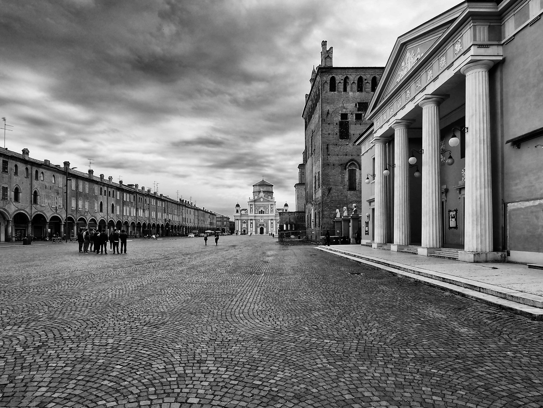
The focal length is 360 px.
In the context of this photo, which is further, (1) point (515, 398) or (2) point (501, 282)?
(2) point (501, 282)

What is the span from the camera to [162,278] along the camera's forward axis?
34.8 feet

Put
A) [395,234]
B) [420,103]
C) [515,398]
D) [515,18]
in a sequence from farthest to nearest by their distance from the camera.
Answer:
[395,234], [420,103], [515,18], [515,398]

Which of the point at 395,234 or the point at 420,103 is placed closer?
the point at 420,103

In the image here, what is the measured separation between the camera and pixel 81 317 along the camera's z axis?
569 centimetres

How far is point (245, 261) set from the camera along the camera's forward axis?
55.2 feet

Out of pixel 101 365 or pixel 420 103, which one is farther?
pixel 420 103

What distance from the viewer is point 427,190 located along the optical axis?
53.8 ft

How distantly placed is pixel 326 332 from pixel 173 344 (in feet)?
6.57

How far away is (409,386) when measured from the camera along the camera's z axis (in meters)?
3.25

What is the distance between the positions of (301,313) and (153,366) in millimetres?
2912

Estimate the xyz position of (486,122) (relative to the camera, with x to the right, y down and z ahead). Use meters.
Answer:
(7.61, -2.89, 13.07)

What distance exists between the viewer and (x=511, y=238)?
12.5 m

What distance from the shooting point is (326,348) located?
13.9 feet

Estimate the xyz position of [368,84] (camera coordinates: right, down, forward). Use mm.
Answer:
(11362, -13928, 42869)

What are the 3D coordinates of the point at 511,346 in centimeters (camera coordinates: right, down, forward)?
(287, 170, 442)

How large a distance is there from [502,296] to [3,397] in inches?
307

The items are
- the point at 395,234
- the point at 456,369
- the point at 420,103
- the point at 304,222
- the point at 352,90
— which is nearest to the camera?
the point at 456,369

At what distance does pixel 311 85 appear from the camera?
52148 millimetres

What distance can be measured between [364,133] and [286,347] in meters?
27.7

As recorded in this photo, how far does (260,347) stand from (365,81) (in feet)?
142

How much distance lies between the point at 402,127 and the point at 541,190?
32.0ft

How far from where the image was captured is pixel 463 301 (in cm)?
711
